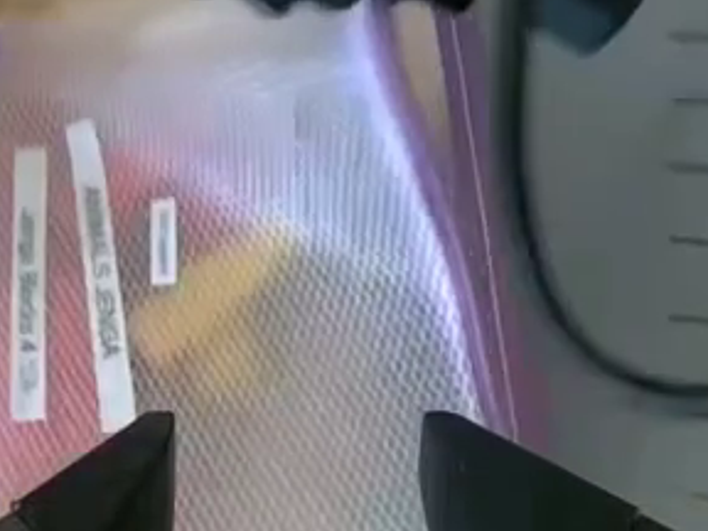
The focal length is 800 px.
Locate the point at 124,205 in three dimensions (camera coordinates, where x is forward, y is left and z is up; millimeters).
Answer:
(329, 98, 26)

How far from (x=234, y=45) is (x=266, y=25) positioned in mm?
17

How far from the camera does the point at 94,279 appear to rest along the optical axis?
1.031 feet

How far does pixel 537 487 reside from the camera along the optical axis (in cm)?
8.4

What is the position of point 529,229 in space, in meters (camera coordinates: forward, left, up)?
(0.327, -0.066, 0.013)

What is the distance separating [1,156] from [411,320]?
19.6cm

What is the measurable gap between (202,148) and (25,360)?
116 mm

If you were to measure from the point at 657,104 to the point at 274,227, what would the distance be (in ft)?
0.537

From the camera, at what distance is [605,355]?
30.6 cm

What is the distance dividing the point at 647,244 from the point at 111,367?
210mm

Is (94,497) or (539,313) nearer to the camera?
(94,497)

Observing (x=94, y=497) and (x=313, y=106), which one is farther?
(x=313, y=106)

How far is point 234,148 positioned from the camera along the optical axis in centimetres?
34.0

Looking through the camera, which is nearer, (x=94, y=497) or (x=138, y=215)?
(x=94, y=497)

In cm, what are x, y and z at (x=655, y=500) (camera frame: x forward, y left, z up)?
(28.4, -10.0, -8.0)

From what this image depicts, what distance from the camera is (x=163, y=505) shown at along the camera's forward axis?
92 millimetres

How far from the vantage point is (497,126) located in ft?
1.139

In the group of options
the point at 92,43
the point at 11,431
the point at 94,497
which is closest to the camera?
the point at 94,497

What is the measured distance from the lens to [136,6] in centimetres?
37.7

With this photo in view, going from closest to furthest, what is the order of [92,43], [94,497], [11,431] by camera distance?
[94,497] → [11,431] → [92,43]

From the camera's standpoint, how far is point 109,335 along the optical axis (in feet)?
0.996

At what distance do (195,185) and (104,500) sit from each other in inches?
10.62

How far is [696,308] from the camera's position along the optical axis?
314 millimetres
